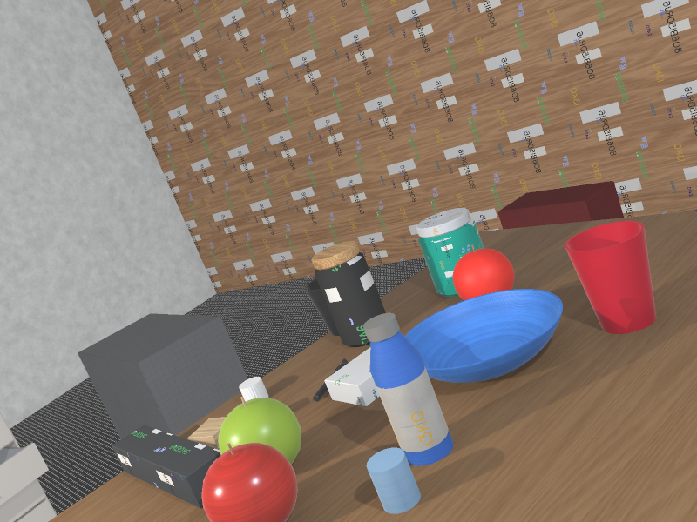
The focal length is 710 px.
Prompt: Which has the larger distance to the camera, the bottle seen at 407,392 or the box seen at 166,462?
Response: the box

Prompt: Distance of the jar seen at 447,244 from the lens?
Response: 99.2 centimeters

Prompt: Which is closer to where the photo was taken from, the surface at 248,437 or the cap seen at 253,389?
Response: the surface at 248,437

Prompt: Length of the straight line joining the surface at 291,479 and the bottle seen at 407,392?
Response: 12.6 centimeters

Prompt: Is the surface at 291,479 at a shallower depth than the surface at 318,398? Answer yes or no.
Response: yes

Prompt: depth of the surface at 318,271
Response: 95.7 centimeters

